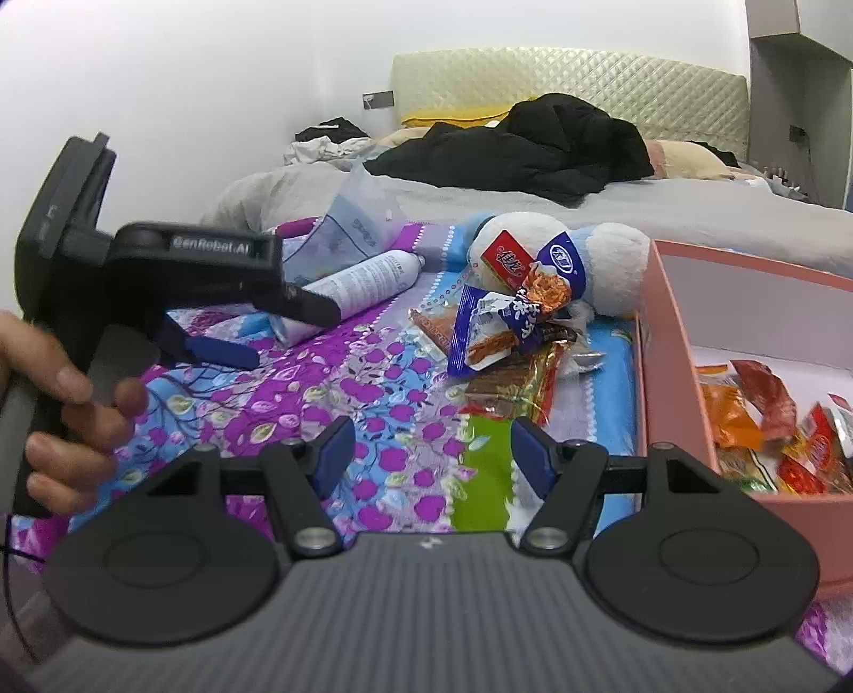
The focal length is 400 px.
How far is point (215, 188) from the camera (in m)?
1.346
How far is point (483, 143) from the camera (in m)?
0.758
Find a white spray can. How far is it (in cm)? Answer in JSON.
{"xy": [386, 275], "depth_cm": 51.2}
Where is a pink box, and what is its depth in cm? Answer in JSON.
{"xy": [712, 306], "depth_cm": 35.1}
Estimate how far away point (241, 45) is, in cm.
126.7
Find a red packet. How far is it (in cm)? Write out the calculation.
Pixel: (505, 256)
Endpoints: (496, 274), (522, 247)
Apparent size = √((522 - 496)² + (274 - 247)²) = 37 px
Physical size ≈ 4.4 cm
Depth = focal length × physical size / apparent size = 400 × 4.4 / 37 = 47.6 cm
